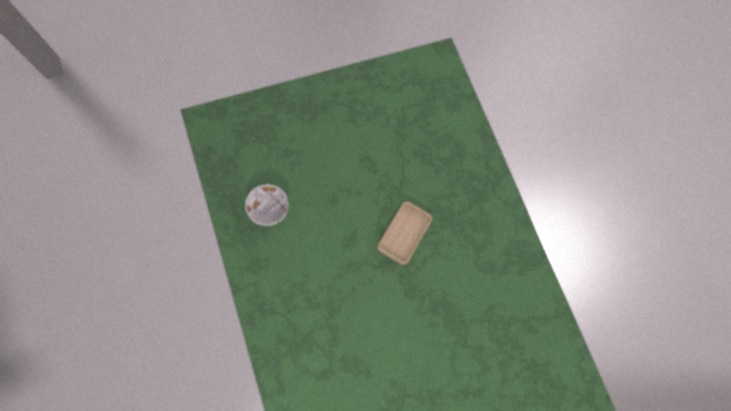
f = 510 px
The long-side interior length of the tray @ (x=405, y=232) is 4 inches.
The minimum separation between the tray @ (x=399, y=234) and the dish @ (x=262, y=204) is 6 inches.
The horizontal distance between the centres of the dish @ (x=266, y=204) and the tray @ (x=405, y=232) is 9 inches.
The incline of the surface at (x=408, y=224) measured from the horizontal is 0°.
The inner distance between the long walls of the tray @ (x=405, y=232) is 2 inches.
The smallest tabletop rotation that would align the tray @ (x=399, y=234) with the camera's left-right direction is 59°.
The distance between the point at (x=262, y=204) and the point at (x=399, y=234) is 9 inches.
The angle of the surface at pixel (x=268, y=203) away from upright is 90°.
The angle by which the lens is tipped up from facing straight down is 17°.
